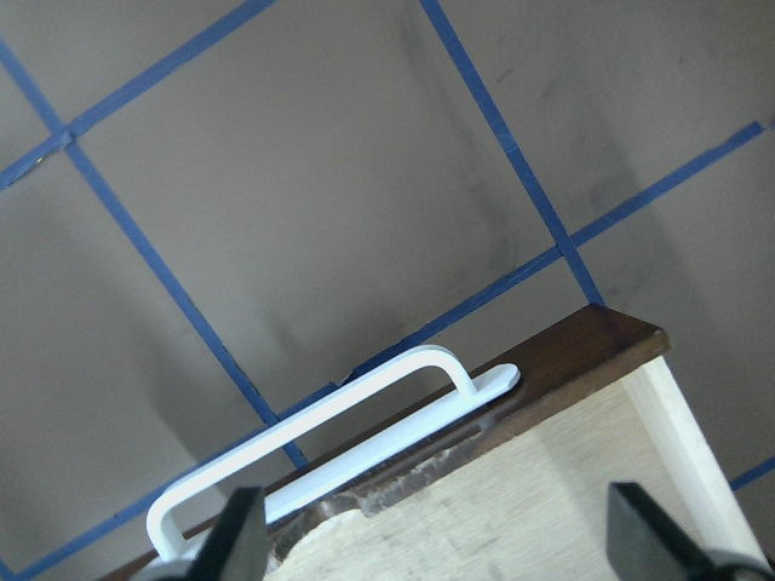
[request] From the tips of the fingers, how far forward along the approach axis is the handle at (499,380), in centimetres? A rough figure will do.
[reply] 9 centimeters
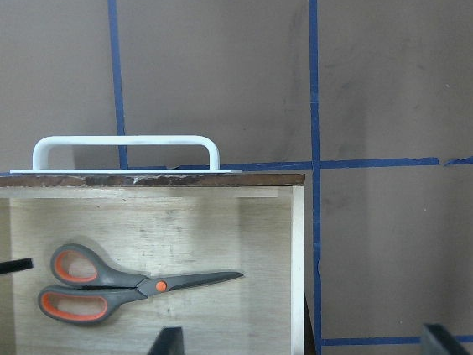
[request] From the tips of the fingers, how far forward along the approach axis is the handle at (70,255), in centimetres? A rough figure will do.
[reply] 22 centimeters
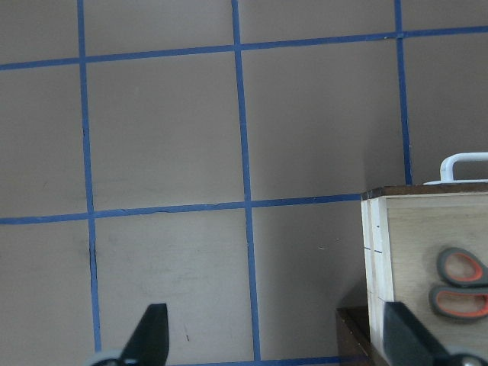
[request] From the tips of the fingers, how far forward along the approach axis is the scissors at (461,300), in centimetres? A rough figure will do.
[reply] 23 centimeters
